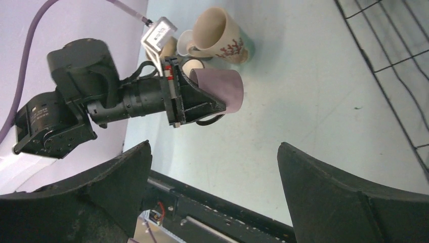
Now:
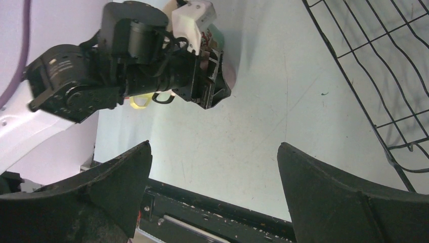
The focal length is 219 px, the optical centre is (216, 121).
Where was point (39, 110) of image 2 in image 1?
moved
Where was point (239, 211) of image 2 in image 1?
[262, 219]
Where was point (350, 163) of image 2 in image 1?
[383, 181]
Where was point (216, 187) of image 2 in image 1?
[240, 194]
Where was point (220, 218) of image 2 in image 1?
[243, 225]
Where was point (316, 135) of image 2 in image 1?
[347, 150]
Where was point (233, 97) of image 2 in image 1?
[261, 106]
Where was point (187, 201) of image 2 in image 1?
[210, 204]
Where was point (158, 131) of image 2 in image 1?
[185, 133]
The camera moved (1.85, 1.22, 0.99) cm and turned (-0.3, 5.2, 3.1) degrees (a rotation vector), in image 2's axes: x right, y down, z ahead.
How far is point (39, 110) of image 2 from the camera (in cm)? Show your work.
Match in image 1: it moved, so can't triangulate
Estimated depth ≈ 23.1 cm
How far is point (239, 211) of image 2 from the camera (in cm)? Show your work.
Match in image 1: (262, 219)
Lens distortion: small
With the camera's turn undone = (262, 219) rotated by (0.3, -5.2, -3.1) degrees = (247, 214)
Shift in x = 247 - 239 = 8 px, too small to triangulate
Estimated depth ≈ 48.1 cm
